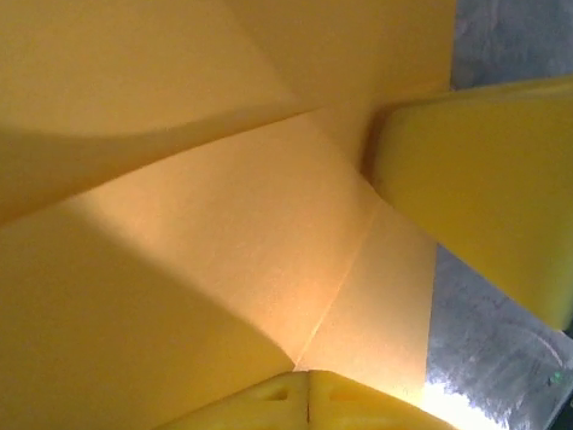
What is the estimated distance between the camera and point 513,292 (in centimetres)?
6.8

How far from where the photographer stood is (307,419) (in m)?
0.070

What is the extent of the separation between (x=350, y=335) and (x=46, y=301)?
6.4 centimetres

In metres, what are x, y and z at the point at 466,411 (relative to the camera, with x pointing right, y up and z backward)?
(0.066, -0.072, -0.170)

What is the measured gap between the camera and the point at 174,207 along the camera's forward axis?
0.062m

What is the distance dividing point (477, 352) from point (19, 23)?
0.161 meters

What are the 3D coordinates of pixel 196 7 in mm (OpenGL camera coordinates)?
(-11, 25, -56)

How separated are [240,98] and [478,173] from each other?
37mm

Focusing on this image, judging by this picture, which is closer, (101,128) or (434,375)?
(101,128)

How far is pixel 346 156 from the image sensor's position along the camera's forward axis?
8.4cm

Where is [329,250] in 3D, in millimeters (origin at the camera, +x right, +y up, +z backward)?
(8, -7, -87)

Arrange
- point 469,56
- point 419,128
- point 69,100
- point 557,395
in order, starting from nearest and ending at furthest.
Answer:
point 69,100
point 419,128
point 469,56
point 557,395

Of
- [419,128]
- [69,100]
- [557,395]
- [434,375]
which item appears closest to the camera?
[69,100]

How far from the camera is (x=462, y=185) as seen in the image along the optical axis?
2.86 inches

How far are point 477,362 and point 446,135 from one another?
0.385ft

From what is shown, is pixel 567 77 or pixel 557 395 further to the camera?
pixel 557 395

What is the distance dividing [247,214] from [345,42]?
0.032 meters

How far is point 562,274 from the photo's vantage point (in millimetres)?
64

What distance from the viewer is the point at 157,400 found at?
68 mm

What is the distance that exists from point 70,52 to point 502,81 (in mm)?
105

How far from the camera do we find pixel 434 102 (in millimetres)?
78

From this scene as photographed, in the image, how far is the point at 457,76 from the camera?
0.103m
